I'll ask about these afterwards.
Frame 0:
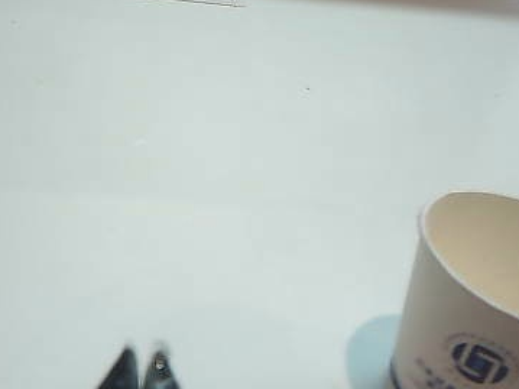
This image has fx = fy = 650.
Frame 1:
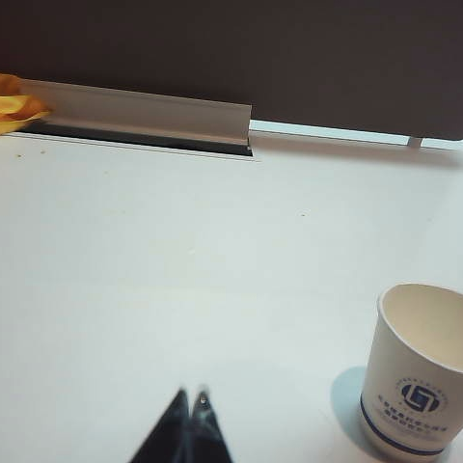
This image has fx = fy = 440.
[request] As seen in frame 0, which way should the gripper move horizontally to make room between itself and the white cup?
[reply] Left.
